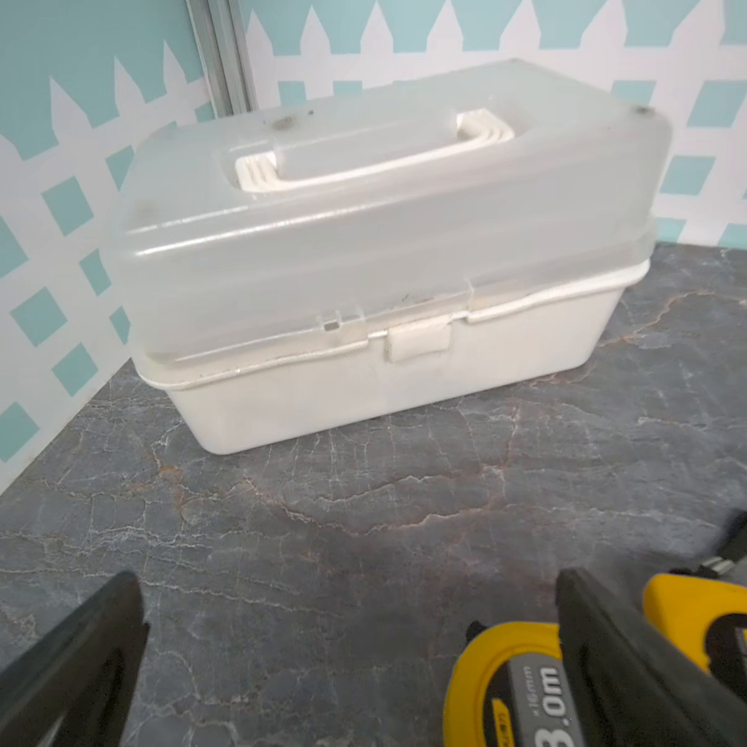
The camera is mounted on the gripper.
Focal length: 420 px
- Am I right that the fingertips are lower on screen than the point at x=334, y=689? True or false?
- false
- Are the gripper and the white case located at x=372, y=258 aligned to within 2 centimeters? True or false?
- false
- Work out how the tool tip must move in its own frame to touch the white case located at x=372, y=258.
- 1.2 centimeters right, 4.5 centimeters up, 11.5 centimeters forward
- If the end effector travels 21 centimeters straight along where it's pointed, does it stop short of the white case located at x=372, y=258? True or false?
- false
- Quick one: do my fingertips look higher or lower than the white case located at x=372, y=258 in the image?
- lower
